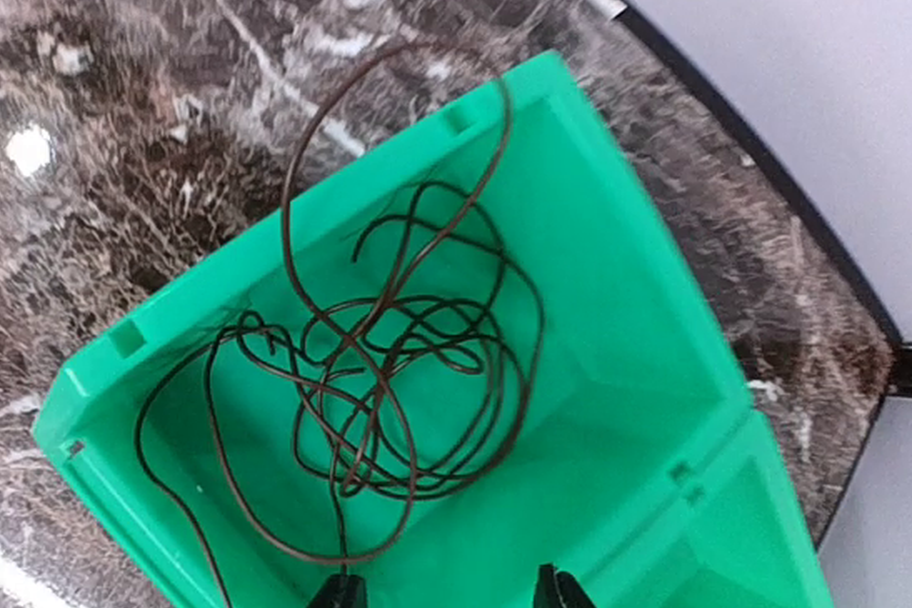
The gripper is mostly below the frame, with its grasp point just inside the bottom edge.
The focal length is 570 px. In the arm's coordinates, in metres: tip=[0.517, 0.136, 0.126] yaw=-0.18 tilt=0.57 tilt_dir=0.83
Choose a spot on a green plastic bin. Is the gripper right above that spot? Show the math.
Green plastic bin: pixel (642, 482)
Going straight down, the gripper lands at: (352, 465)
Gap right in the picture ≈ 0.068 m
Gap up in the picture ≈ 0.006 m (measured in the arm's xy plane; from this camera angle, the point appears below the landing spot)
Picture right, in the arm's axes = (cos(yaw), sin(yaw)) = (cos(-0.18), sin(-0.18)) = (0.984, -0.179)
Picture up, in the arm's axes = (-sin(yaw), cos(yaw)) = (0.179, 0.984)
Move = gap right × picture right + gap up × picture up = 0.068 × (0.984, -0.179) + 0.006 × (0.179, 0.984) = (0.068, -0.006) m
Target = tip + move = (0.517, 0.136) + (0.068, -0.006) = (0.585, 0.130) m
Distance to move = √(0.068² + (-0.006)²) = 0.068 m
Lined up (within 0.02 m)? 0.068 ≥ 0.02, so no
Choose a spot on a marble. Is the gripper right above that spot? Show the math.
Marble: pixel (132, 62)
Going straight down, the gripper lands at: (352, 465)
Gap right in the picture ≈ -0.085 m
Gap up in the picture ≈ 0.146 m
Picture right, in the arm's axes = (cos(yaw), sin(yaw)) = (cos(-0.18), sin(-0.18)) = (0.984, -0.179)
Picture up, in the arm's axes = (-sin(yaw), cos(yaw)) = (0.179, 0.984)
Move = gap right × picture right + gap up × picture up = -0.085 × (0.984, -0.179) + 0.146 × (0.179, 0.984) = (-0.058, 0.159) m
Target = tip + move = (0.517, 0.136) + (-0.058, 0.159) = (0.459, 0.295) m
Distance to move = √((-0.058)² + 0.159²) = 0.169 m
Lined up (within 0.02 m)? 0.169 ≥ 0.02, so no
